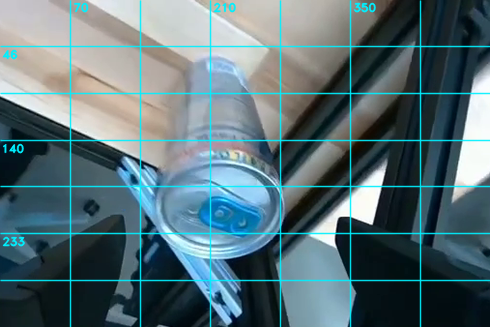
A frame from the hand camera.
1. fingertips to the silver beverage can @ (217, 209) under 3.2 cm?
yes
